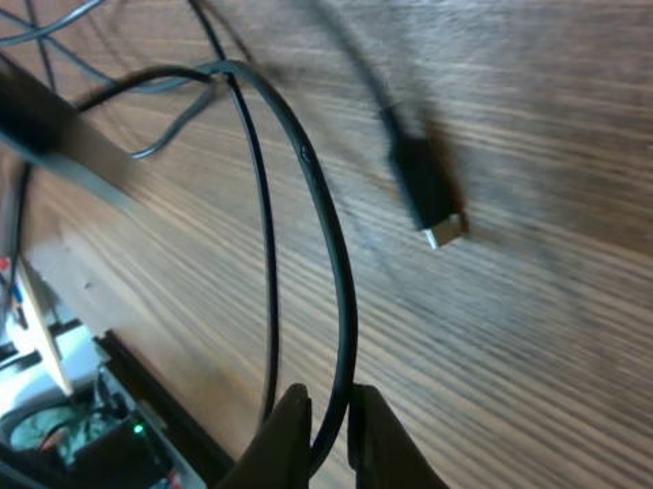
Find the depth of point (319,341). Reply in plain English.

The camera sees point (319,341) at a depth of 19.8 centimeters.

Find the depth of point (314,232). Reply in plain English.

The camera sees point (314,232) at a depth of 17.2 centimeters.

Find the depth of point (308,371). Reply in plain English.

The camera sees point (308,371) at a depth of 21.5 centimeters.

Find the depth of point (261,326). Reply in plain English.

The camera sees point (261,326) at a depth of 23.1 centimeters.

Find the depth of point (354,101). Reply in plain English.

The camera sees point (354,101) at a depth of 13.5 centimeters.

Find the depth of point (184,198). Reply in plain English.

The camera sees point (184,198) at a depth of 24.1 centimeters.

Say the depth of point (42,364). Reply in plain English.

From the lens, point (42,364) is about 214.5 centimeters away.

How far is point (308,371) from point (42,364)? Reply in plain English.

From point (308,371) to point (42,364) it is 242.0 centimeters.

